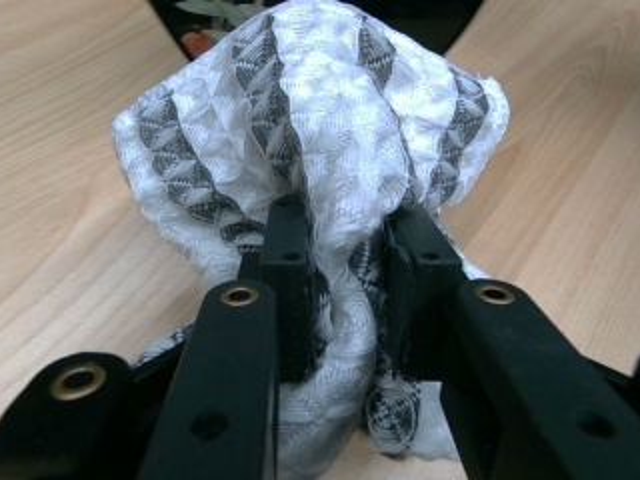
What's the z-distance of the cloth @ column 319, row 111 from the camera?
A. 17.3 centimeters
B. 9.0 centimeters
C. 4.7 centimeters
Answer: B
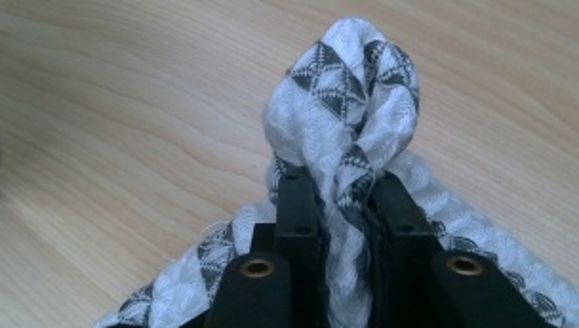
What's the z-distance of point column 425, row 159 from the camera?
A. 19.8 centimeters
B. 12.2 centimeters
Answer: A
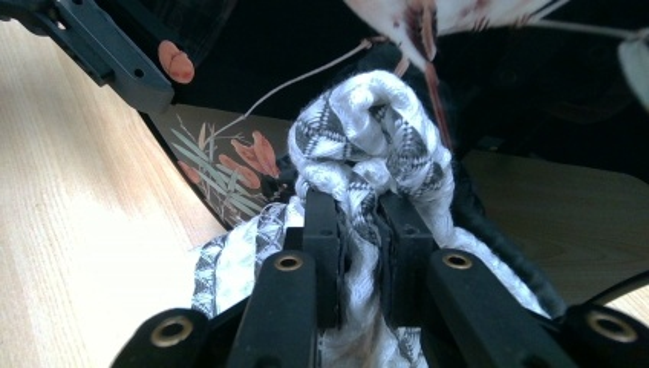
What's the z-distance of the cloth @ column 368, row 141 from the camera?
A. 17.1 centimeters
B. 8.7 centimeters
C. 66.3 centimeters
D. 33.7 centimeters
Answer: B
